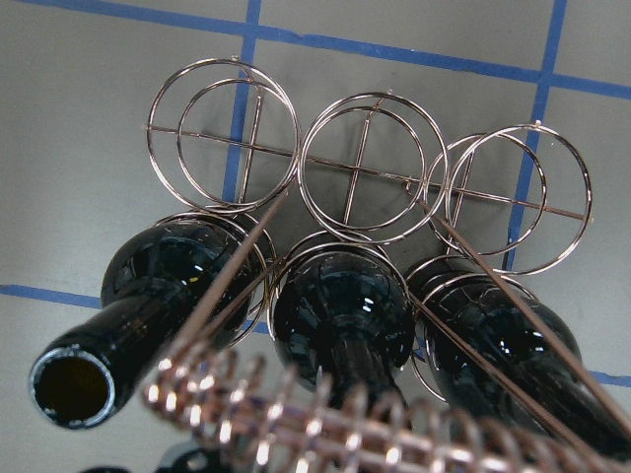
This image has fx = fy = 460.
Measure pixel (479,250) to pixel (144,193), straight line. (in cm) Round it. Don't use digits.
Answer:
twenty-eight centimetres
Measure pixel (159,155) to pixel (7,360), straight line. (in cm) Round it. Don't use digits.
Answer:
twenty-three centimetres
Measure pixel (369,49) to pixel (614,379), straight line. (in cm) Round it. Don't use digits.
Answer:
thirty-five centimetres
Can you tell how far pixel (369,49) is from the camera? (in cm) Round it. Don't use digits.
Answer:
thirty-six centimetres
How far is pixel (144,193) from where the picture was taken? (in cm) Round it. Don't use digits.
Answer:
thirty-eight centimetres
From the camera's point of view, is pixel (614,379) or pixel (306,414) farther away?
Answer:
pixel (614,379)
